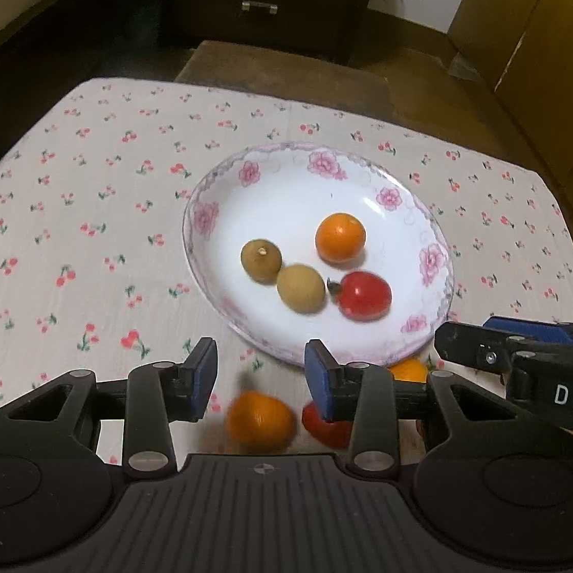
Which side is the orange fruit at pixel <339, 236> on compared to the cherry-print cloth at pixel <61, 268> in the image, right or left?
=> Right.
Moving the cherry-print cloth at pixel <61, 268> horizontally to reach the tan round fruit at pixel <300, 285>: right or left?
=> Right.
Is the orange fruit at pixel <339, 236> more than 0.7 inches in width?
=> Yes.
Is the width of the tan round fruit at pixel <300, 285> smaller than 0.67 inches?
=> No.
